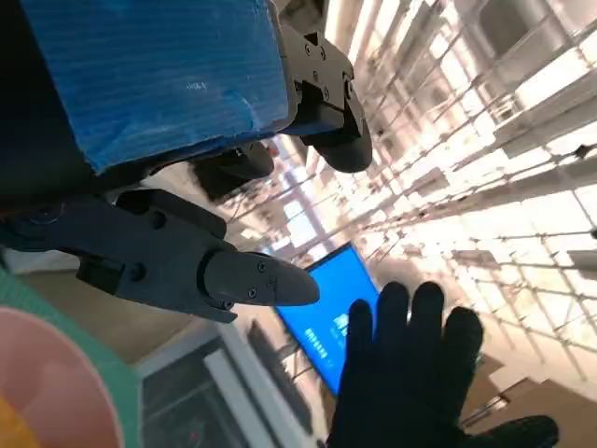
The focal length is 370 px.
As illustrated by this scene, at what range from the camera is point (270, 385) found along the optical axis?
1.044m

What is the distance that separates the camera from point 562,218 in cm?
298.7

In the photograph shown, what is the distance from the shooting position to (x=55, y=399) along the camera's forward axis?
0.316 meters

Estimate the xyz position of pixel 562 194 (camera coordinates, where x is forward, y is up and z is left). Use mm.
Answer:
(2867, 252, -2104)

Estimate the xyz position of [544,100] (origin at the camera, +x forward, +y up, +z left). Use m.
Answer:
(2.599, 0.905, -1.774)

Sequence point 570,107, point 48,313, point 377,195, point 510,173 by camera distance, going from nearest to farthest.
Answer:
point 48,313, point 570,107, point 510,173, point 377,195

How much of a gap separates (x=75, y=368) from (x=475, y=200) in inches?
170.12

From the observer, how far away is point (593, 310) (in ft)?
10.135

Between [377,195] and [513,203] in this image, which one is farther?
[377,195]

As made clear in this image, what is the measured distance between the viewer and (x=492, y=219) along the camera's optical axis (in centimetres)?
391.1

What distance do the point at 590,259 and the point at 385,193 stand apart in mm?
3244

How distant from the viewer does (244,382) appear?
1.046 m

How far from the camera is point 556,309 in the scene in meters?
3.530

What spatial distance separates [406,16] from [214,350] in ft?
11.868

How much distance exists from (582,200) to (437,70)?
1703 mm

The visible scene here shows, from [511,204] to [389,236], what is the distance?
251.3 cm

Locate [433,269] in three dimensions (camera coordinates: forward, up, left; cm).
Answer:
(550.3, -64.6, -205.0)

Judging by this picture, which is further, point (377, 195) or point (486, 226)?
point (377, 195)

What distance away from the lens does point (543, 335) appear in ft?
12.594

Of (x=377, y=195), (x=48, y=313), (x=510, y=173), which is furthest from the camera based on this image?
(x=377, y=195)

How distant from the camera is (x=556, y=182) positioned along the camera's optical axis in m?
2.870

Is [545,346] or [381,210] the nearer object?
[545,346]

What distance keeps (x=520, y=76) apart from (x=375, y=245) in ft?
11.587
